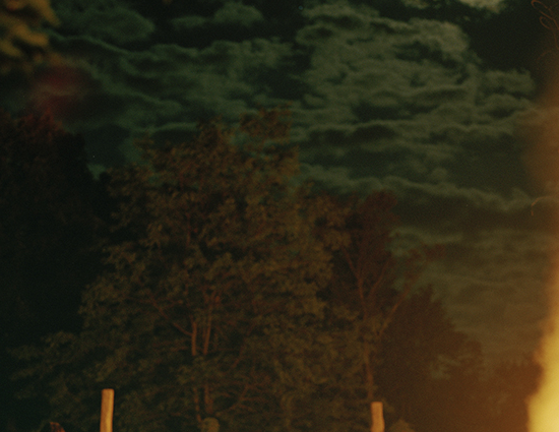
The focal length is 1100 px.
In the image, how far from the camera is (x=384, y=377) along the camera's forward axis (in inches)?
1914

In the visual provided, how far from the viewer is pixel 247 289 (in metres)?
27.3

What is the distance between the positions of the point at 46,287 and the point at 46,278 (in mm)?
537

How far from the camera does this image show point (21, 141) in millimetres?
46092

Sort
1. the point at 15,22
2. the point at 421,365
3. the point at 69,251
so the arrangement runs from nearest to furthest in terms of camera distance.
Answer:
the point at 15,22, the point at 69,251, the point at 421,365

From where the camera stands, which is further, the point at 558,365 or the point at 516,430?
the point at 516,430

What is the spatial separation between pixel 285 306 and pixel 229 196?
3.04m

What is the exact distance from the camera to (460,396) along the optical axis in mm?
56127

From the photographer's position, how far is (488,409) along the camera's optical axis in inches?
2268

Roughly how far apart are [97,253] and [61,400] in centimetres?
1039

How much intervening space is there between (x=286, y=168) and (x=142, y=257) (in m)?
4.25

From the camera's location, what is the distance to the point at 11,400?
122 ft

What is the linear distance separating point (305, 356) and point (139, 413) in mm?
4307

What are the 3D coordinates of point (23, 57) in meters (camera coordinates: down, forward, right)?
(-0.50, 3.50, -0.81)

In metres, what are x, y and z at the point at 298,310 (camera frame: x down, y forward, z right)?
(2.32, 27.17, 0.46)

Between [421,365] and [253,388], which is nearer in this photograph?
[253,388]

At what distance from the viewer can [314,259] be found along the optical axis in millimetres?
27911

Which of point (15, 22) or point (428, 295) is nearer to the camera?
point (15, 22)

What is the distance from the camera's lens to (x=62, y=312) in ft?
124

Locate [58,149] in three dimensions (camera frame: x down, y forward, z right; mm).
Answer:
(-2820, 46991, -9441)

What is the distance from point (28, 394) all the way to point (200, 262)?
20.1 feet

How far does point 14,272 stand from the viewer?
4081cm

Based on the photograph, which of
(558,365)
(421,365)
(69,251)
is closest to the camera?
(558,365)
